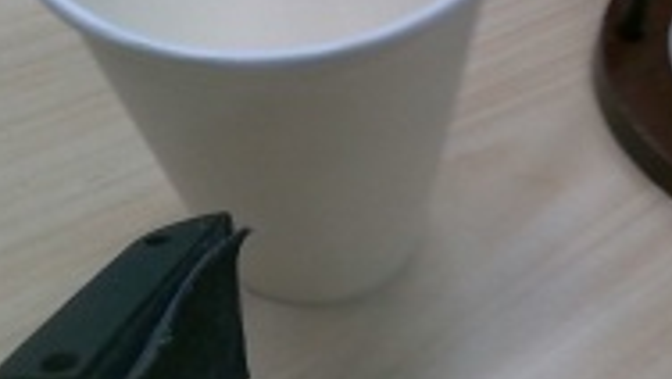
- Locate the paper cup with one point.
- <266, 8>
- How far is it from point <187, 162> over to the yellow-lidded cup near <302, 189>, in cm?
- I don't see any yellow-lidded cup in this image.
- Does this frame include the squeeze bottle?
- No
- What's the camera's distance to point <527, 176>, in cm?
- Roughly 19.7 cm from the viewpoint.
